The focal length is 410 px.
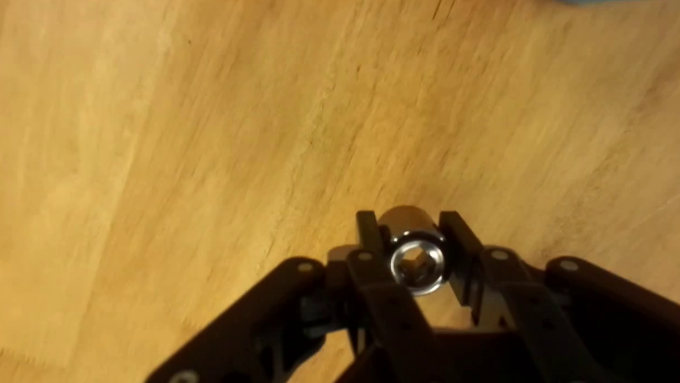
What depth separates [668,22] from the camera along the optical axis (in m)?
0.198

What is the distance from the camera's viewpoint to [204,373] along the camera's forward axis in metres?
0.081

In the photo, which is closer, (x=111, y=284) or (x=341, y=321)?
(x=341, y=321)

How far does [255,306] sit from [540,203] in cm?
17.9

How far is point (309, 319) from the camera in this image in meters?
0.117

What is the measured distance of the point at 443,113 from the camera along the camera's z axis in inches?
8.26

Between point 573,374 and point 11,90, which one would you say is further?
point 11,90

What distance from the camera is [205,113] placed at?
0.211 metres

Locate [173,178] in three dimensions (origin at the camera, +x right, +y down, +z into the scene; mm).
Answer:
(-90, -7, 220)

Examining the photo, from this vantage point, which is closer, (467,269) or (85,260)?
(467,269)

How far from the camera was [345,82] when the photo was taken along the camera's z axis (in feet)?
0.678

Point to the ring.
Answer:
(413, 242)

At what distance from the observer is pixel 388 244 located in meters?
0.151

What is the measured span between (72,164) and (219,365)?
0.617ft

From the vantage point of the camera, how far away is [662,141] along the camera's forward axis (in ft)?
0.696

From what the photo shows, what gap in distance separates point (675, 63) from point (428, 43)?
0.123 metres

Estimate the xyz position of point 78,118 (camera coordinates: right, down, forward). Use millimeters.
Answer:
(-136, -38, 213)

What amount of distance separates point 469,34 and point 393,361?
0.174m
